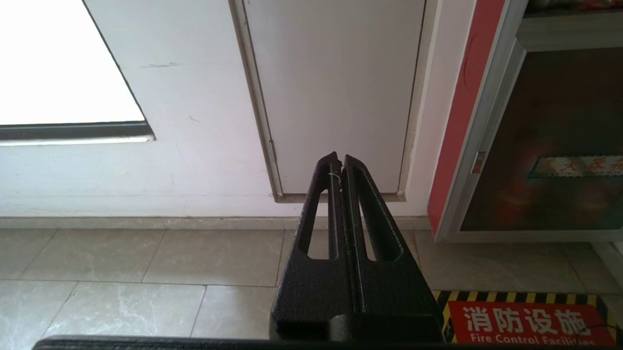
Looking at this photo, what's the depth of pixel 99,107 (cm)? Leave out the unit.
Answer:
122.4
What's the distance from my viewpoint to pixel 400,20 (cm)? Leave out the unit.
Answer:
90.9
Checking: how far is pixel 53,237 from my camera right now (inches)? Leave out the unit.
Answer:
62.4
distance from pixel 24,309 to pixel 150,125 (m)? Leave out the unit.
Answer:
0.983
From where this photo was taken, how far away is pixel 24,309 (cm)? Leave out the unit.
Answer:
132.8
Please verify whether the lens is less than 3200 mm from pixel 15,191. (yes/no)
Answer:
Yes.
